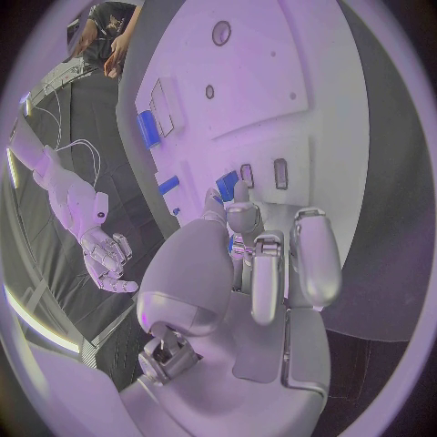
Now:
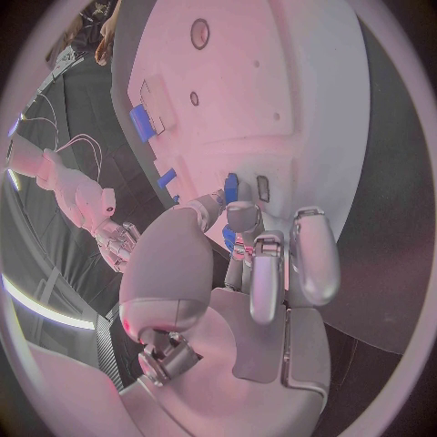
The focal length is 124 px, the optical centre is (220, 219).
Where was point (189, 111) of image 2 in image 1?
[203, 106]
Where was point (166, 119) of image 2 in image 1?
[175, 119]
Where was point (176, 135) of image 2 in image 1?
[183, 137]
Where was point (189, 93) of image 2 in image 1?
[205, 87]
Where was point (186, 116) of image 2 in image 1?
[197, 113]
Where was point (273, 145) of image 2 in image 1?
[289, 127]
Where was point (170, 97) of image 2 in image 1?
[182, 97]
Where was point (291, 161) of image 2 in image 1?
[308, 139]
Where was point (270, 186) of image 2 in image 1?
[289, 169]
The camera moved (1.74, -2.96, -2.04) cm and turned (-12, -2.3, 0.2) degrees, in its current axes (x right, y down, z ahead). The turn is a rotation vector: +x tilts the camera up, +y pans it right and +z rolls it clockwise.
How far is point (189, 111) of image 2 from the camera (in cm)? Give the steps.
Same point in image 1: (203, 106)
Lens distortion: too large to triangulate
Estimated depth ≈ 11.6 cm
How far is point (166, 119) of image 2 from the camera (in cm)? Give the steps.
Same point in image 1: (175, 119)
Lens distortion: too large to triangulate
Estimated depth ≈ 14.0 cm
